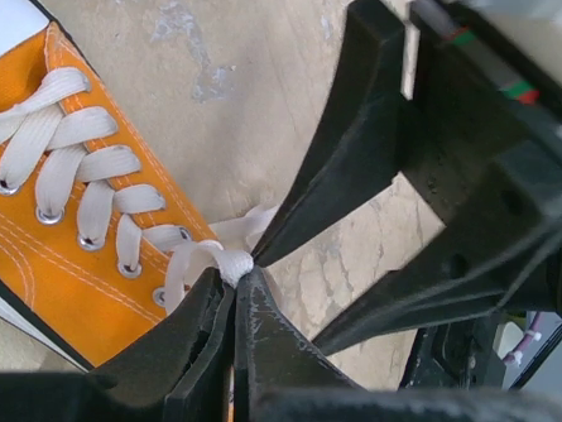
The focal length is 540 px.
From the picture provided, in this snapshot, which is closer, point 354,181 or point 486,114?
point 486,114

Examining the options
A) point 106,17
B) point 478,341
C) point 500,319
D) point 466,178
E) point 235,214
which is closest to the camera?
point 466,178

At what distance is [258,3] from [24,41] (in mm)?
174

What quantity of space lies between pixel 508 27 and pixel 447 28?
19 mm

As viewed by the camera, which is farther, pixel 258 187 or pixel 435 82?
pixel 258 187

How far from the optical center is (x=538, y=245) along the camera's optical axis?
0.159 m

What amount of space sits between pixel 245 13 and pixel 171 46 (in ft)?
0.199

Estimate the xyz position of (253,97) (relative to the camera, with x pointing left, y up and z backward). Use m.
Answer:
(0.016, 0.066, -0.312)

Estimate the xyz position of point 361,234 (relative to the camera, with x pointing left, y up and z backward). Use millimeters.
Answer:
(-55, -16, -375)

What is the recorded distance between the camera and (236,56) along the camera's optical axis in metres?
0.304

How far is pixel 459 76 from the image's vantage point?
0.160 metres

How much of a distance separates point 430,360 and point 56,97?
13.36 inches

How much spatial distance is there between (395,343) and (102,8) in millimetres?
290

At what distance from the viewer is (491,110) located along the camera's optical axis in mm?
154

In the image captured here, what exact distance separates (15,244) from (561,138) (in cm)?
16.9

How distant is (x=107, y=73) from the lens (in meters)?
0.247

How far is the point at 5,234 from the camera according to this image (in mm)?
179

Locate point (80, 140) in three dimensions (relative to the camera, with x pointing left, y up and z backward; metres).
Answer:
(0.069, 0.024, -0.183)

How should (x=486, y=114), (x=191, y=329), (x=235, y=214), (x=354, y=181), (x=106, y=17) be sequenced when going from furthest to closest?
(x=235, y=214)
(x=106, y=17)
(x=354, y=181)
(x=486, y=114)
(x=191, y=329)

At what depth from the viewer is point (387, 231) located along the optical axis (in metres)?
0.396

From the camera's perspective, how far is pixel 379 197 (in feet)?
1.287

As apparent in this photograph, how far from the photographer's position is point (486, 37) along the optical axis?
160 millimetres

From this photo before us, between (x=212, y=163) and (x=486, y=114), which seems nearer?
(x=486, y=114)
